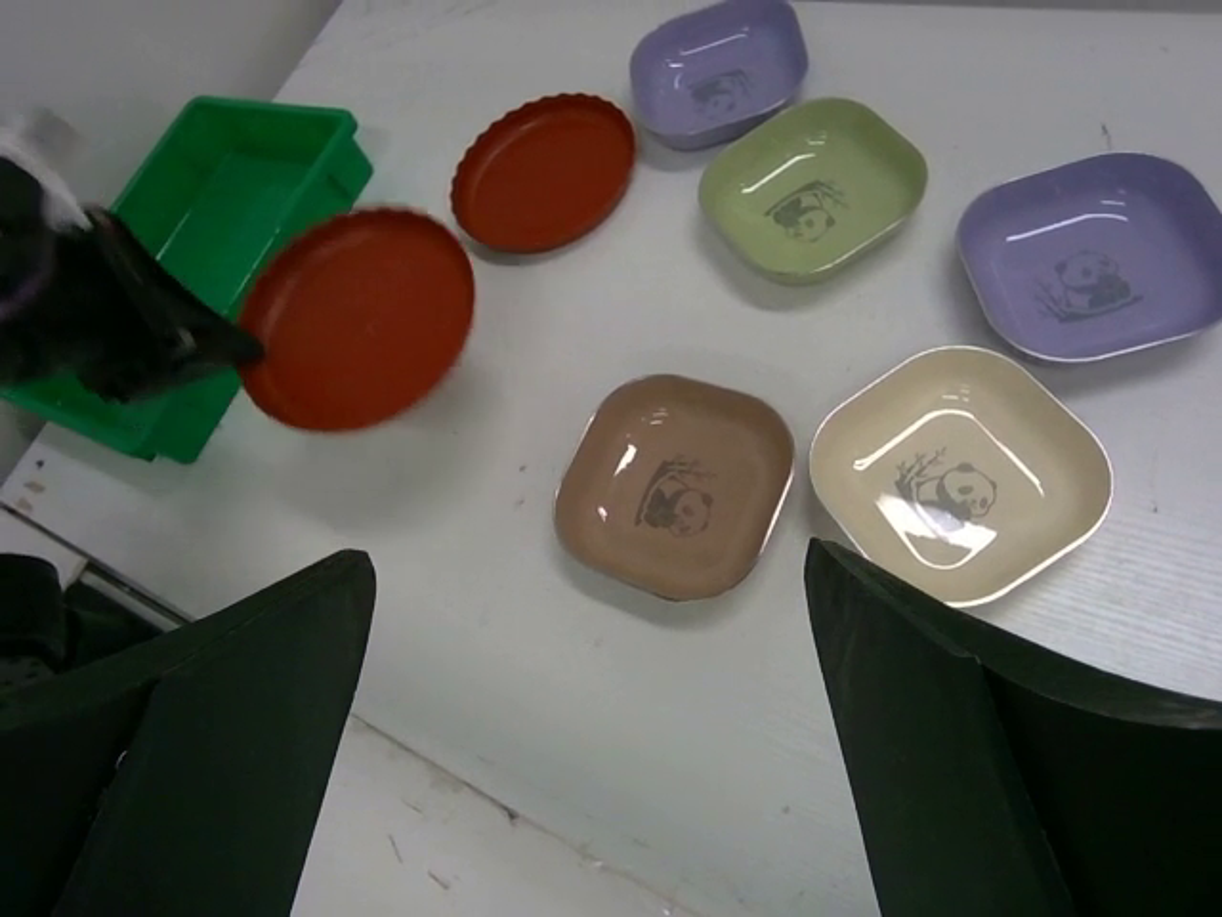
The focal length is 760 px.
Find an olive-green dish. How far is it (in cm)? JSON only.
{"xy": [825, 180], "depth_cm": 57.1}
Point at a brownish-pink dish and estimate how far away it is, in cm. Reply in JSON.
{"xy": [680, 472], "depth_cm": 51.2}
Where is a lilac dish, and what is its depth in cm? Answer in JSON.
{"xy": [1093, 256], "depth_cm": 48.4}
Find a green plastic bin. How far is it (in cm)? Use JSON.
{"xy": [239, 176], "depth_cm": 80.9}
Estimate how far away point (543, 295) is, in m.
0.616
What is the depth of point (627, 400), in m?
0.520
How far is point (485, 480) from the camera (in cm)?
56.1
